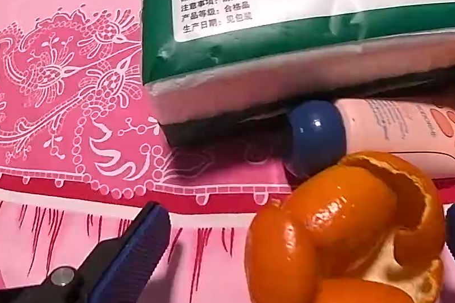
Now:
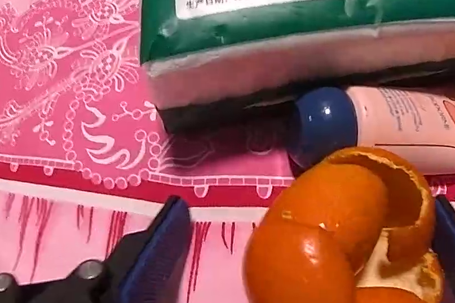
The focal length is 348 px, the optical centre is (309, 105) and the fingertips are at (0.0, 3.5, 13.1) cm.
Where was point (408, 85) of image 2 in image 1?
[395, 95]
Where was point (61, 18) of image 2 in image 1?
[67, 39]
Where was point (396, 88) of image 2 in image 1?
[383, 99]
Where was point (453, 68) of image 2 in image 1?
[438, 78]
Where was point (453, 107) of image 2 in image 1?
[440, 115]
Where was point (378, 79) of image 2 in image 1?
[364, 91]
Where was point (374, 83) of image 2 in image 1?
[362, 95]
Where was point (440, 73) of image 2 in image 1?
[426, 83]
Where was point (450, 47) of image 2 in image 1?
[436, 58]
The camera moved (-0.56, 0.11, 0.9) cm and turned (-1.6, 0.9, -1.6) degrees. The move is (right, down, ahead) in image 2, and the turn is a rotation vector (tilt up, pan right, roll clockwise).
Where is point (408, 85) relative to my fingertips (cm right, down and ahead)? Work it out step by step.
In image 1: (395, 95)
Lens distortion: small
Corrected for the turn = (395, 95) rotated by (1.6, -0.9, 1.6) degrees = (390, 88)
Parallax in x = 390 - 408 = -18 px
Pixels from centre = 390 - 309 = 81 px
Depth = (focal length * move right - pixels from centre * move ahead) / parallax = (348 * (-0.56) - 81 * 0.9) / (-18) = (-194.88 - 72.9) / (-18) = -267.78 / (-18) = 14.9 cm
Right of the camera ≈ 4.4 cm
Down from the camera ≈ -0.9 cm
From the fingertips = (right, down, depth) - fingertips = (4.4, -0.9, 14.9) - (0.0, 3.5, 13.1) = (4.4, -4.4, 1.8) cm
Between the fingers? no
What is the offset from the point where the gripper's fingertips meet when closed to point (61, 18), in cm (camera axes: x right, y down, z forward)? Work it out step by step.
In image 1: (67, 39)
Lens distortion: too large to triangulate
Depth by eye ≈ 16.9 cm
Right of the camera ≈ -15.3 cm
Down from the camera ≈ -5.3 cm
From the fingertips = (right, down, depth) - fingertips = (-15.3, -5.3, 16.9) - (0.0, 3.5, 13.1) = (-15.3, -8.8, 3.8) cm
Between the fingers? no
